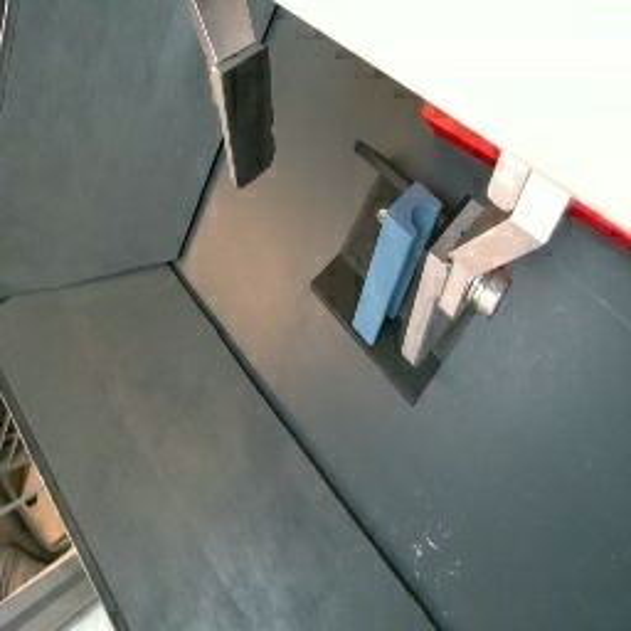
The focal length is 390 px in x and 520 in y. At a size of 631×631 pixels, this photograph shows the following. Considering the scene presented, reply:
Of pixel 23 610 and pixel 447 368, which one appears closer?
pixel 447 368

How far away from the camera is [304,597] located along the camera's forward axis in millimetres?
353

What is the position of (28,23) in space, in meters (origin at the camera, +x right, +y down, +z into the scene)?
(-0.261, -0.205, 0.357)

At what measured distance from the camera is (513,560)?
0.318 meters

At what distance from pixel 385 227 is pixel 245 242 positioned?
0.209 meters

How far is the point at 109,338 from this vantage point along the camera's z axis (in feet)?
1.453

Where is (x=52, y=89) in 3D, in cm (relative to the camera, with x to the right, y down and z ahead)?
(-25.5, -16.9, 38.1)

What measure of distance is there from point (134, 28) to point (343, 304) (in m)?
0.284

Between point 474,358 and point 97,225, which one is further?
point 97,225

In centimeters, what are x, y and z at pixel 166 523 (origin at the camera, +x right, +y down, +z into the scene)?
(-13.9, 15.3, 37.4)

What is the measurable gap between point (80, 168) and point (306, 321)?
10.92 inches

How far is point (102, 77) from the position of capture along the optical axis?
0.382 meters

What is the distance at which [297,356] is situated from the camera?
0.404 meters

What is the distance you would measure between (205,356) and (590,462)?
36.4 cm

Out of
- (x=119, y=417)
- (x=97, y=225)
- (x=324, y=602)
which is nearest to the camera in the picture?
(x=324, y=602)

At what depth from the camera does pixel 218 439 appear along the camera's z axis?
0.402 m

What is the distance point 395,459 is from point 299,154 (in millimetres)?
241

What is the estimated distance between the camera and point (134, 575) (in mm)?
358

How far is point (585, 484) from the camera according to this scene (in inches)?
11.38

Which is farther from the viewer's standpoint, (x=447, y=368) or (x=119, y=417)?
(x=119, y=417)

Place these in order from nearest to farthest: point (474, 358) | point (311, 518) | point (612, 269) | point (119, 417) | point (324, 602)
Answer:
1. point (612, 269)
2. point (474, 358)
3. point (324, 602)
4. point (311, 518)
5. point (119, 417)

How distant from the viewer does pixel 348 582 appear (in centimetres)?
35.7
